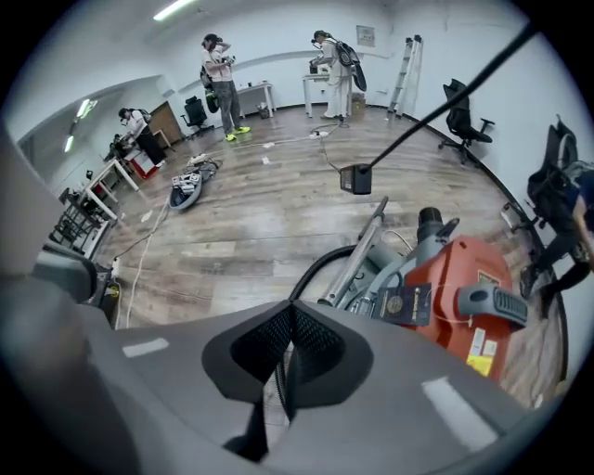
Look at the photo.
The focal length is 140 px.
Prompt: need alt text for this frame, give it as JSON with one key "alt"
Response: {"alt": "Fisheye view of a wood-floored room with an orange-red machine near the gripper and people standing further back"}

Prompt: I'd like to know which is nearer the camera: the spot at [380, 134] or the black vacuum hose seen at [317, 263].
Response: The black vacuum hose seen at [317, 263]

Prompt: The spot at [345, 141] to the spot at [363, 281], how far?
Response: 151.3cm

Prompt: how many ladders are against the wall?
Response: one

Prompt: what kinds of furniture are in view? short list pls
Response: desks and office chairs

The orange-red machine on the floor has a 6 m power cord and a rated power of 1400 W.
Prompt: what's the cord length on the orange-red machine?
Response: 6 m

